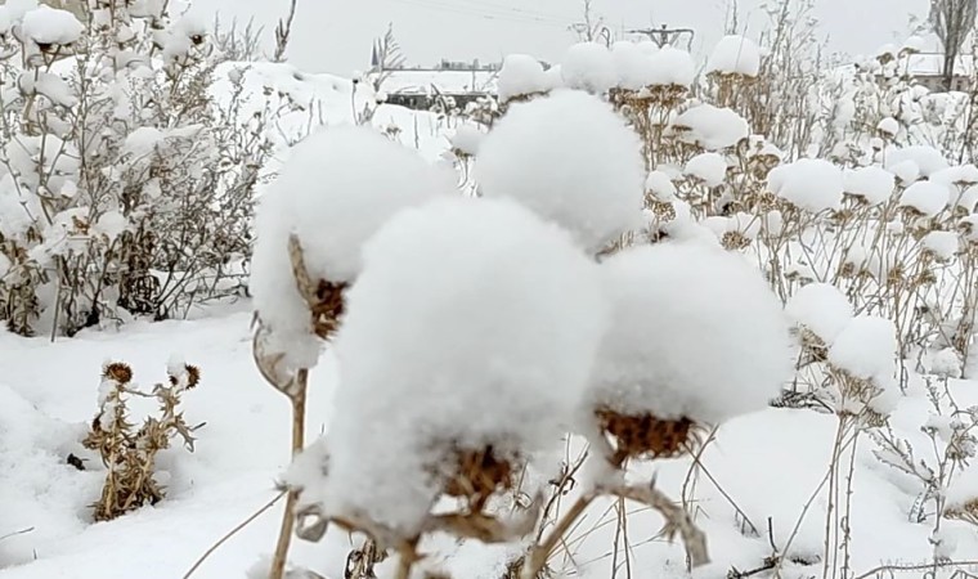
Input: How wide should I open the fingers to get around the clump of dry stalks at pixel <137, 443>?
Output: 143 mm wide.
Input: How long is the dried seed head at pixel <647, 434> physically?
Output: 42 mm.
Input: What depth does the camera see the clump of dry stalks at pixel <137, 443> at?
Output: 1944 mm, roughly.
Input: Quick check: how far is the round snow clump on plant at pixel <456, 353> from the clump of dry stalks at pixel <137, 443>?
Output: 1530 mm or so.
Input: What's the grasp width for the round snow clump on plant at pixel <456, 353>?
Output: I'd say 94 mm.
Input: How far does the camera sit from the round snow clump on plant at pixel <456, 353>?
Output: I'd estimate 506 mm.
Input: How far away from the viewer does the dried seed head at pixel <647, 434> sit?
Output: Estimated at 572 mm.
